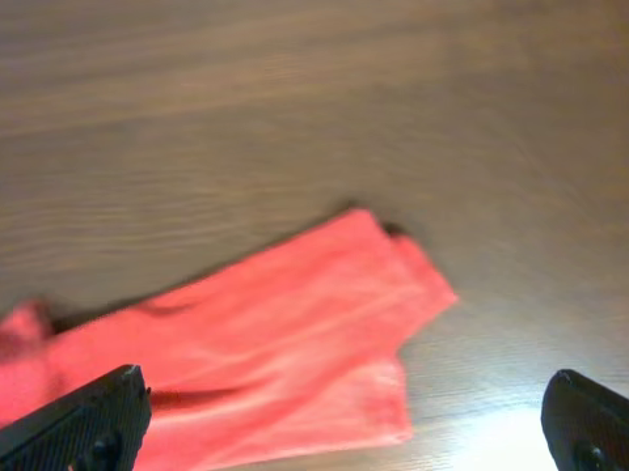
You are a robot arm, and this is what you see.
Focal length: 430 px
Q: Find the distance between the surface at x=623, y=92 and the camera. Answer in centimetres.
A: The depth is 31.7 centimetres.
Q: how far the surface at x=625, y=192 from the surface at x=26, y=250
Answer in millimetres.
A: Roughly 468 millimetres.
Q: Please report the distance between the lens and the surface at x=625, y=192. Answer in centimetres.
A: Approximately 31.5 centimetres.
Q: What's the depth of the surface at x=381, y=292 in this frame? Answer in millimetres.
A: Its depth is about 322 millimetres.
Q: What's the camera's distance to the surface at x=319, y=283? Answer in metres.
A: About 0.326 metres from the camera.
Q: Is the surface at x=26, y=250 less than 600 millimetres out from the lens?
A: Yes
